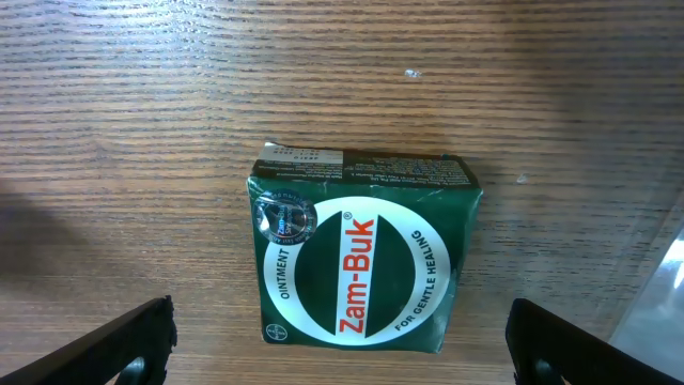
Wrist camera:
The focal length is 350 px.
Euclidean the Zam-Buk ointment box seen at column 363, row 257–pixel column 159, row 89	80 mm
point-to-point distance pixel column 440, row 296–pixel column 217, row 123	89 mm
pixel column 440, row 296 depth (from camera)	106 mm
